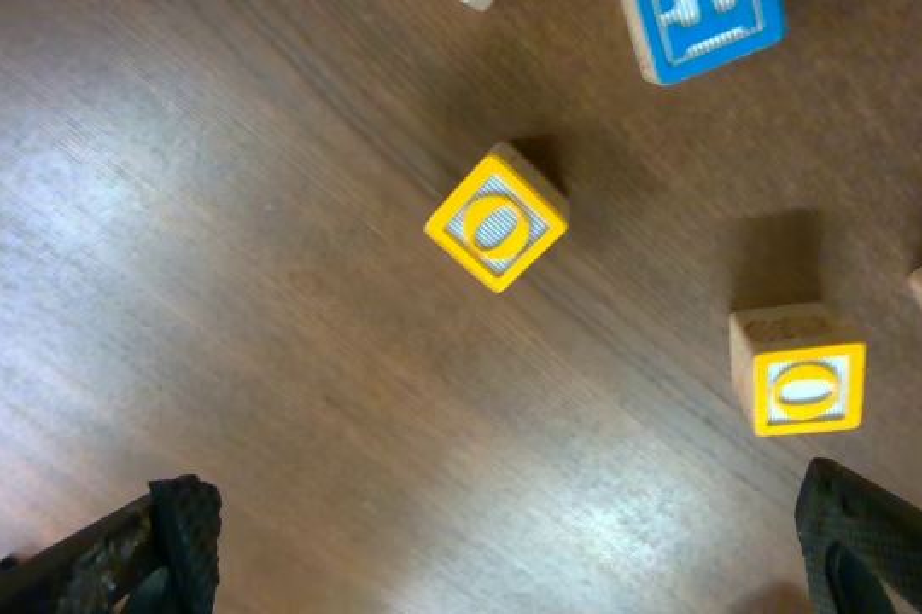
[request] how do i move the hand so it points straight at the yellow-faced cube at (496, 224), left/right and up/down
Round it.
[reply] Getting the TCP in line with the yellow-faced cube at (496, 224) takes 0 inches to the right and 1 inch up.
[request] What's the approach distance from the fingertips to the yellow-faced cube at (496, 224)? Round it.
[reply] The forward offset of the yellow-faced cube at (496, 224) from the gripper's fingertips along the tool axis is 3 inches.
